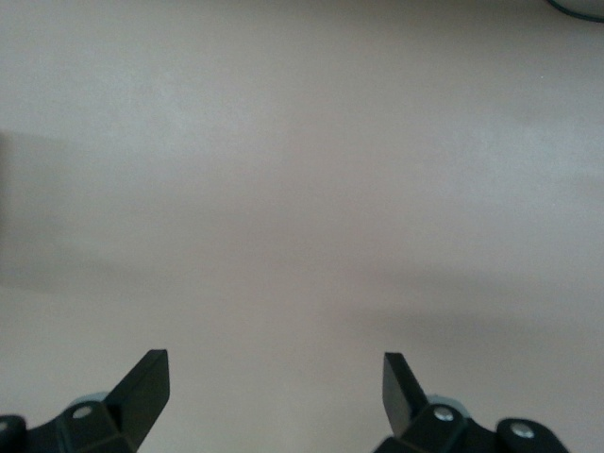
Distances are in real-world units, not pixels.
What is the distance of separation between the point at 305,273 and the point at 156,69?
38.4cm

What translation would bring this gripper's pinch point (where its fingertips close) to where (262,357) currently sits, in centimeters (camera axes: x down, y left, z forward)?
(15.1, 5.7, 42.9)

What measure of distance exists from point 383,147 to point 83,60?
0.473 metres

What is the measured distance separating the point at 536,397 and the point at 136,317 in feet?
2.180

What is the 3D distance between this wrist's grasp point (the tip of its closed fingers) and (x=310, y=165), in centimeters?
42.4

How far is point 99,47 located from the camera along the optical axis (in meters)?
0.545

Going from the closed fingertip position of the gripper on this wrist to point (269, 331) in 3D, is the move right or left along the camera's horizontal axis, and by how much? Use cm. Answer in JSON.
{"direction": "left", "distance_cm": 4.5}

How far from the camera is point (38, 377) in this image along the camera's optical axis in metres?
0.609

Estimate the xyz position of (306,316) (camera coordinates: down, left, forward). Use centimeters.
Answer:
(14.1, -0.3, 58.3)

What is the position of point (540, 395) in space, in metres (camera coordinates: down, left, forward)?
(0.273, -0.383, 0.588)

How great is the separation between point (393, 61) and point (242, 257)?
373 millimetres

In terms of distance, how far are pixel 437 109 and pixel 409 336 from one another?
1.161ft

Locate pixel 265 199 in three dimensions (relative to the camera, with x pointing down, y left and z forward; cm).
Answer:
(-4.4, 6.0, 56.5)

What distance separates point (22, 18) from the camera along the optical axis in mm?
543

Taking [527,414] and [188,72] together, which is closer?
[188,72]

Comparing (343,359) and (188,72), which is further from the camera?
(343,359)

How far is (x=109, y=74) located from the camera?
54.9 centimetres

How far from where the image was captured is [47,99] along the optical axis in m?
0.556

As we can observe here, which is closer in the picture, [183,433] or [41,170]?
[41,170]

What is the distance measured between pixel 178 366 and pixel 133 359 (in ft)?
0.251

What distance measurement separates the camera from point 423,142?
0.550m

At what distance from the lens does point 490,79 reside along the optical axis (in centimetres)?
53.6

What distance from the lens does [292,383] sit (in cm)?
59.7

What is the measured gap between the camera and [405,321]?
58.0 centimetres

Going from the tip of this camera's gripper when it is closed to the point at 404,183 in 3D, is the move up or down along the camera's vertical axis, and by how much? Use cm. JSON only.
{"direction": "up", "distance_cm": 12.8}
